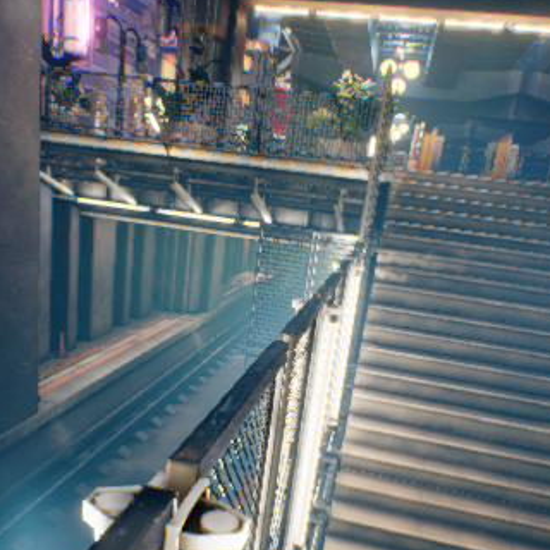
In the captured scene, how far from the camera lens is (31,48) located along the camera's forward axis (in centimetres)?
1094

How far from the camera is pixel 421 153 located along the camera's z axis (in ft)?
46.4

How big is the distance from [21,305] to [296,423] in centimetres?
931

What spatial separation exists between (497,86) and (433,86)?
4.27 meters

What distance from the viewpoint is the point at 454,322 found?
8212mm

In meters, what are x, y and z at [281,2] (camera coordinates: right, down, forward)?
(0.21, -10.13, 22.65)

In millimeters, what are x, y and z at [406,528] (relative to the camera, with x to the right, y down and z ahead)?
(1485, 2891, 5889)

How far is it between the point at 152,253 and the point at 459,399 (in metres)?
16.7

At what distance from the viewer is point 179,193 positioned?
42.8 ft

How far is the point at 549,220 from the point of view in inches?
400

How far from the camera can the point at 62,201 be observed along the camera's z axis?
16.2 m

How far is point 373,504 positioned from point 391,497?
23 centimetres

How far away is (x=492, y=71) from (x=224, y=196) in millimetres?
34961

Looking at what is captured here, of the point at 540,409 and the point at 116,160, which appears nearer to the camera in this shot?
the point at 540,409

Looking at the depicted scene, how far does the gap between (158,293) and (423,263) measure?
59.5 feet

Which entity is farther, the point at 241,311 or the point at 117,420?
the point at 241,311

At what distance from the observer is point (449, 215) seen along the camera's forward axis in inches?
398

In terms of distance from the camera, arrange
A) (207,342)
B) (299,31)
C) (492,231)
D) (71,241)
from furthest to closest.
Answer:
1. (299,31)
2. (207,342)
3. (71,241)
4. (492,231)

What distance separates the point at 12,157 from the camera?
10.7 meters

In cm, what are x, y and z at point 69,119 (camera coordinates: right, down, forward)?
(-479, -348, 1337)

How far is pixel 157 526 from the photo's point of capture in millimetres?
954

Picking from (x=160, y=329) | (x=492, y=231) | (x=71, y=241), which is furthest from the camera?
(x=160, y=329)
